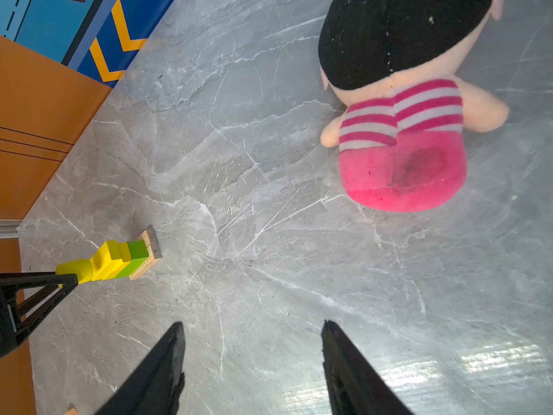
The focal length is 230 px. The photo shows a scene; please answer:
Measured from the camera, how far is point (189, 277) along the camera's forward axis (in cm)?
33.7

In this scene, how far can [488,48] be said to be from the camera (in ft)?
0.67

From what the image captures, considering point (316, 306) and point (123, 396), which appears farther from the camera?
point (316, 306)

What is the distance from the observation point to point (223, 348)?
0.31 metres

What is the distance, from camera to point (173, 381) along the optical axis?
0.08m

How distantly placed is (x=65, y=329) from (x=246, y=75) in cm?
64.8

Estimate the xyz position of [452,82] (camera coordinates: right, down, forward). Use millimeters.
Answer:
(118, -79, 168)

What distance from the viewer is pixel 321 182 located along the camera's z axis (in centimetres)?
25.8

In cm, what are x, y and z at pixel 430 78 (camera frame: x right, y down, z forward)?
(10.2, -8.1, 16.5)

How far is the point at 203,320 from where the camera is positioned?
12.67 inches

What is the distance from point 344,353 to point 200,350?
0.31m

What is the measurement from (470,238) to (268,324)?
0.21m

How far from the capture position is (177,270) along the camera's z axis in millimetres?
348

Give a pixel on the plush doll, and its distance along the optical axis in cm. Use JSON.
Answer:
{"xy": [403, 144], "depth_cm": 16.3}

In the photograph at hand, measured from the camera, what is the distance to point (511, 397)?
0.19 metres

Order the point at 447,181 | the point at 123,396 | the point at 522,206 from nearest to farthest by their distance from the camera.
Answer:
the point at 123,396 → the point at 447,181 → the point at 522,206

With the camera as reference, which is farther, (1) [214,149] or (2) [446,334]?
(1) [214,149]

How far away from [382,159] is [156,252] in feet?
1.12
